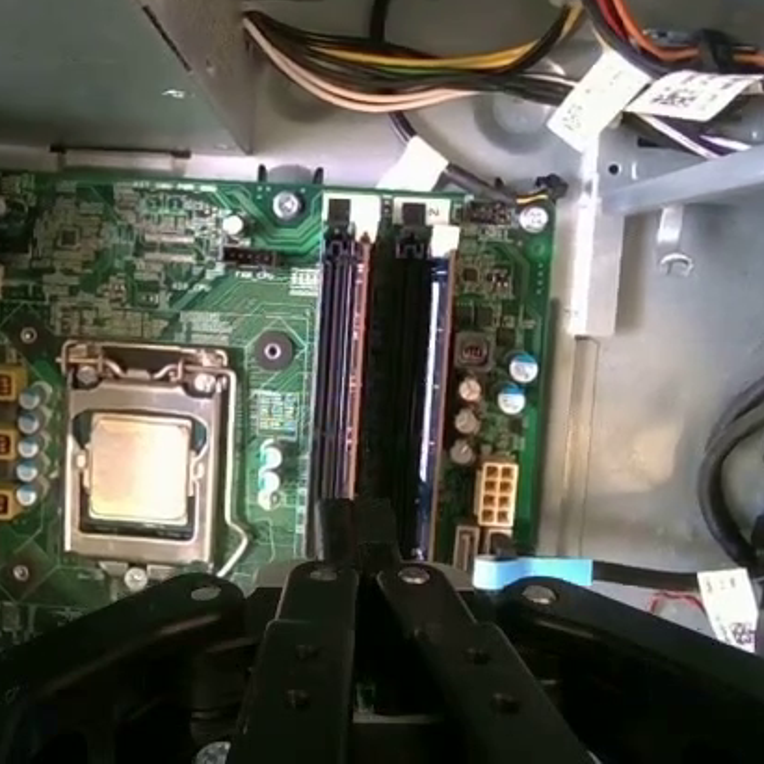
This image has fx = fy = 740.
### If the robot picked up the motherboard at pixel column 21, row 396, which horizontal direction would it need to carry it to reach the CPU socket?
Right.

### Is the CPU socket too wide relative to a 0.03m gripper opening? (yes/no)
Yes.

